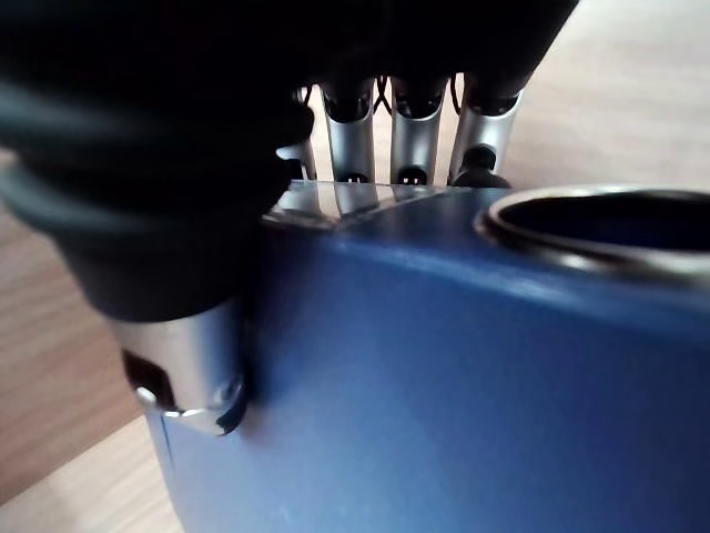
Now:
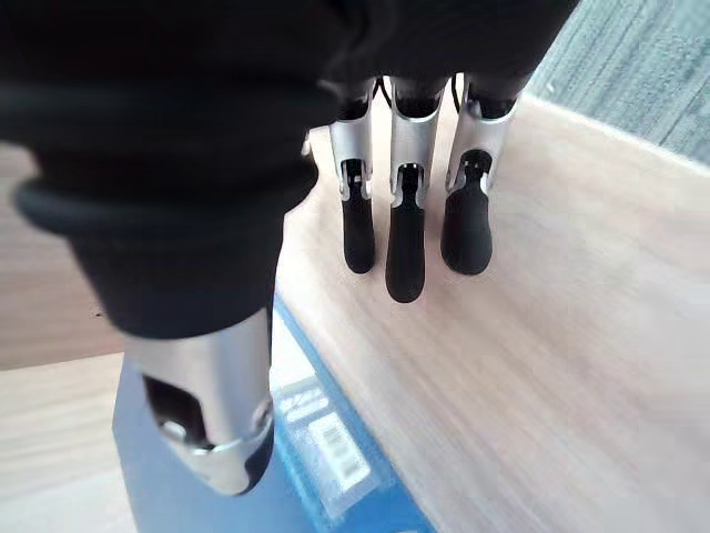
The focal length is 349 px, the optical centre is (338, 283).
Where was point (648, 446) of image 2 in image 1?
out of view
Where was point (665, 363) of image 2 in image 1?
out of view
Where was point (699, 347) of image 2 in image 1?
out of view
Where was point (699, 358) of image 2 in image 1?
out of view
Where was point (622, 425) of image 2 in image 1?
out of view
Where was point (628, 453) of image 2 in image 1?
out of view
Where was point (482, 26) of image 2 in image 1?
on the gripper
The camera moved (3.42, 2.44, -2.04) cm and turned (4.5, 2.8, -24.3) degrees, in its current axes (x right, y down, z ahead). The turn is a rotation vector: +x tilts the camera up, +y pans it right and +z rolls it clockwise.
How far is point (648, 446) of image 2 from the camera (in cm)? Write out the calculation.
In image 1: out of view, so can't triangulate
Depth ≈ 7.9 cm
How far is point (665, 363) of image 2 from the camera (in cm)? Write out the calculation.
In image 1: out of view, so can't triangulate
Depth ≈ 7.9 cm
